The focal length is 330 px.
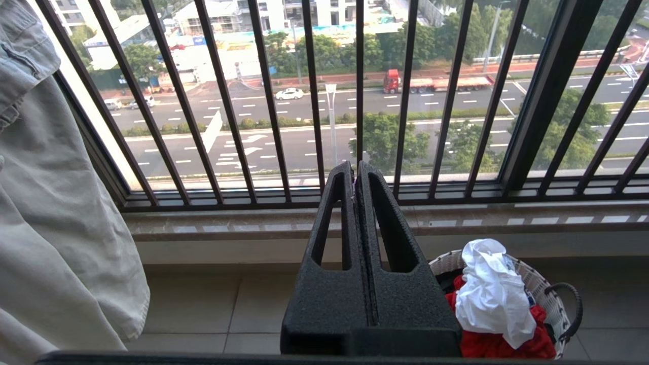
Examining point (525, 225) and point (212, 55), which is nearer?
point (212, 55)

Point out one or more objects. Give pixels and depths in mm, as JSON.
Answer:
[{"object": "basket", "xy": [545, 294], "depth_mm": 878}]

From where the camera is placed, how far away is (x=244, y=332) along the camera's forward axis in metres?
1.215

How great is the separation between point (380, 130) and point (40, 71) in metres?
0.818

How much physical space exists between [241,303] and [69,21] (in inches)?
41.31

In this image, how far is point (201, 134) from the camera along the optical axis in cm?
107.5

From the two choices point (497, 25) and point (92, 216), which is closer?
point (92, 216)

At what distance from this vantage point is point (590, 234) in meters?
1.162

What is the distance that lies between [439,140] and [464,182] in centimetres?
25.2

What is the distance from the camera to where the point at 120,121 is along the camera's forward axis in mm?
1067

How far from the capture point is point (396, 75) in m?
0.912

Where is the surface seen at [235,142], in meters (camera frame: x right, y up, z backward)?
(-0.283, 0.142, -1.055)

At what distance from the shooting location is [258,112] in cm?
101.5

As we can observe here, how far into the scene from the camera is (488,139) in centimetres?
106.8

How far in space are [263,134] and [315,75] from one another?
0.274 meters

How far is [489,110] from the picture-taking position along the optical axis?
960mm

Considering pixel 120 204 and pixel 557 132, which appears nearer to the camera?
pixel 557 132

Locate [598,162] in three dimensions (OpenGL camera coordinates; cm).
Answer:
(88.4, 7.8, -105.4)
